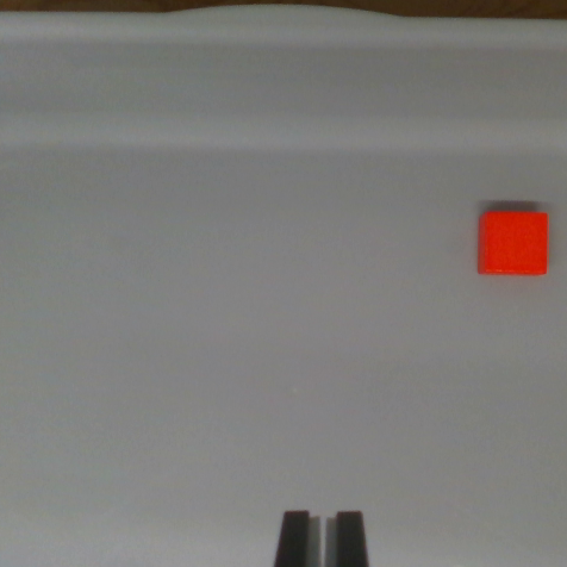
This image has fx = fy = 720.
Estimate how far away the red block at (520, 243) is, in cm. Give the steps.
Real span ≈ 4.8 cm
Opposite edges: (479, 243), (547, 243)
Span in pixels = 547 − 479 = 68 px
Distance = focal length × real span / span in pixels = 720 × 4.8 / 68 = 50.8 cm
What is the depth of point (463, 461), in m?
0.530
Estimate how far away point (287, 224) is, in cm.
53.7
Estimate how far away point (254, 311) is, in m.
0.532
